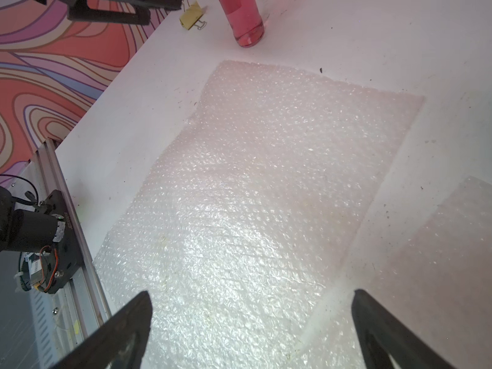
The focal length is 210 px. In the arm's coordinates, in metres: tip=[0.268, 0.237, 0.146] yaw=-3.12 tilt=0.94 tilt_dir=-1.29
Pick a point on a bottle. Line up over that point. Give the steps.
Bottle: at (239, 17)
Going straight down, the gripper lands at: (300, 294)
Error right in the image ≈ -0.055 m
Error up in the image ≈ 0.370 m
Image right, in the arm's axes = (cos(yaw), sin(yaw)) = (cos(-3.12), sin(-3.12)) = (-1.000, -0.022)
Image up, in the arm's axes = (-sin(yaw), cos(yaw)) = (0.022, -1.000)
Move = error right × image right + error up × image up = -0.055 × (-1.000, -0.022) + 0.370 × (0.022, -1.000) = (0.063, -0.369) m
Goal = tip + move = (0.268, 0.237) + (0.063, -0.369) = (0.331, -0.132) m
Distance to move = √(0.063² + (-0.369)²) = 0.374 m
Lined up to begin with (within 0.02 m)? 0.374 ≥ 0.02, so no
